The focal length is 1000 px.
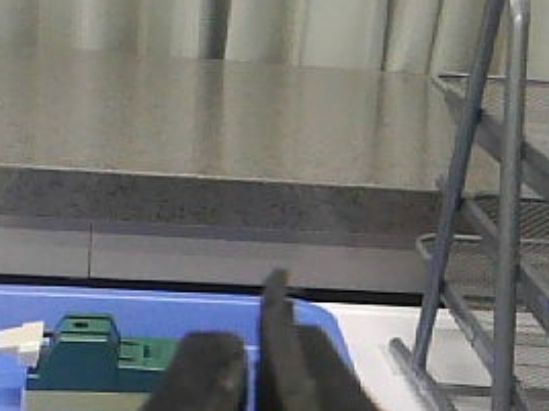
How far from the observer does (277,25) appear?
126.3 cm

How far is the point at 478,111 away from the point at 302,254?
0.243m

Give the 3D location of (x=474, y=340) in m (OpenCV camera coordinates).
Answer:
(0.109, 0.074, 0.556)

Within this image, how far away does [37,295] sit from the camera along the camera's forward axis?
0.674 m

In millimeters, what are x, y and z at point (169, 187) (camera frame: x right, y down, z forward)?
(-78, -14, 736)

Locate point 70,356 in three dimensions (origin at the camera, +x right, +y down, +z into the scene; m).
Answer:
(-0.115, 0.085, 0.567)

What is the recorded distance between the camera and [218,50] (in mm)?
1252

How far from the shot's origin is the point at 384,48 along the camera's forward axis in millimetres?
1265

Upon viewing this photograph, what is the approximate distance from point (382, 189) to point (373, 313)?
95 mm

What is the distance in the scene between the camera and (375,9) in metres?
1.234

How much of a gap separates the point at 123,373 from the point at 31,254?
0.211m

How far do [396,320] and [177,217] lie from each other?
17.9cm

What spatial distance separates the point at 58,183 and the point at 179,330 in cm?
14.6

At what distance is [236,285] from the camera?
770 mm

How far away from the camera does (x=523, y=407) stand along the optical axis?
18.90 inches

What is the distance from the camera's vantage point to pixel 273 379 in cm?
10.1

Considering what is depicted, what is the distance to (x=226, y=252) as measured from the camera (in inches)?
29.91

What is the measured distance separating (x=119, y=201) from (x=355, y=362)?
20.9 cm
